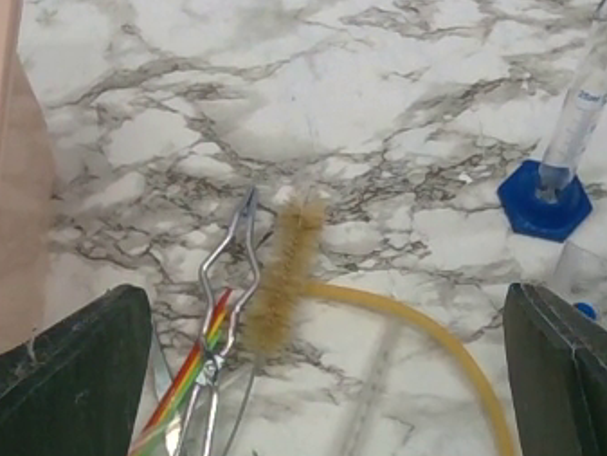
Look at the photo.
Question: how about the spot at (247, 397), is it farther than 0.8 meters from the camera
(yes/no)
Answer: no

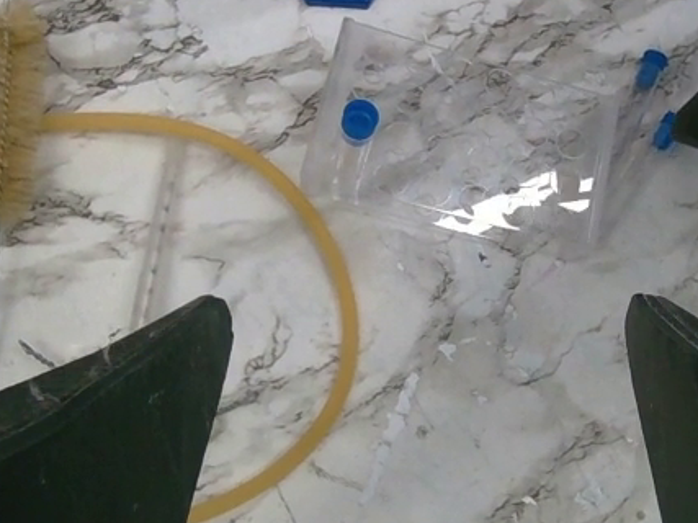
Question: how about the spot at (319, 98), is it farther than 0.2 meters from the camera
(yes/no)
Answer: yes

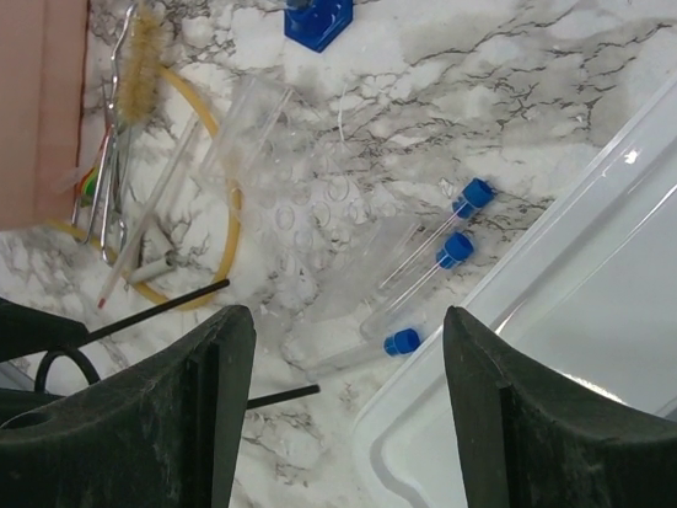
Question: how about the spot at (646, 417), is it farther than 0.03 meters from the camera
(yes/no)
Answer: yes

